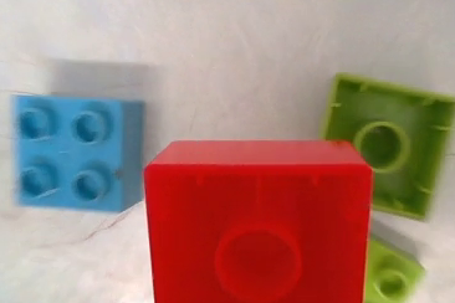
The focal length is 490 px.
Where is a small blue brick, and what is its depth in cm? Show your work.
Position in the image: (77, 144)
Opposite edges: (17, 152), (141, 154)
Apparent size = √((141 - 17)² + (154 - 152)²) = 124 px
Physical size ≈ 3.4 cm
Distance from the camera = focal length · physical size / apparent size = 490 · 3.4 / 124 = 13.4 cm
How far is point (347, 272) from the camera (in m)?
0.063
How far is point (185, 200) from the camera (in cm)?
6.1
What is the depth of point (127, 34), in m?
0.147
